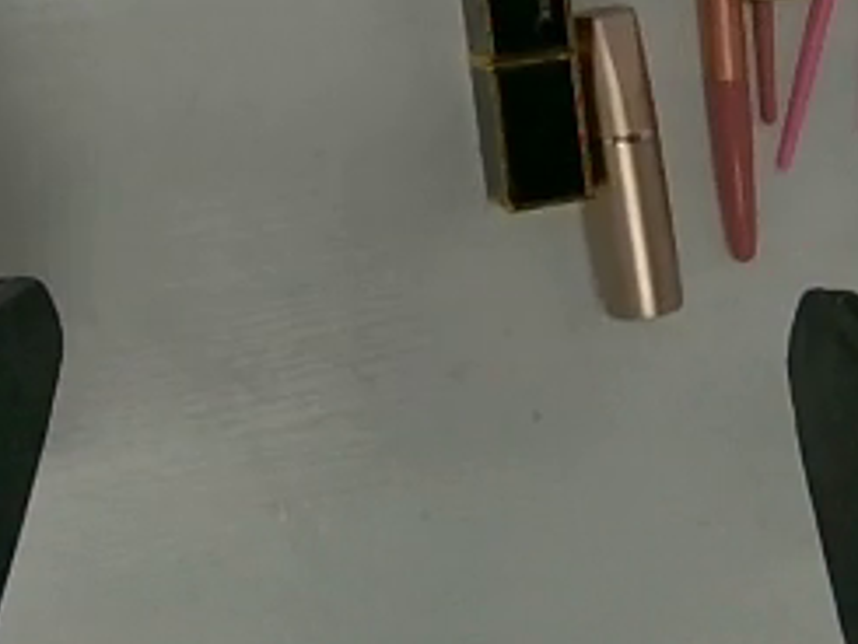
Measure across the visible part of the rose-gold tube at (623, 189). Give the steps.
Real size ≈ 7.9 cm
Endpoints: (596, 13), (644, 317)
Size in pixels = √((644 − 596)² + (317 − 13)²) = 308 px
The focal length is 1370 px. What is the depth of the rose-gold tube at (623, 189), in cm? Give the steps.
Distance from the camera = focal length × real size ÷ size in pixels = 1370 × 7.9 ÷ 308 = 35.1 cm
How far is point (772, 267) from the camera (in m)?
0.376
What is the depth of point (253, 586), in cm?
35.6
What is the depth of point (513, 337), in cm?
36.2
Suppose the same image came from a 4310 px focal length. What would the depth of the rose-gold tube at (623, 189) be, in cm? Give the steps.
Distance from the camera = focal length × real size ÷ size in pixels = 4310 × 7.9 ÷ 308 = 110.5 cm
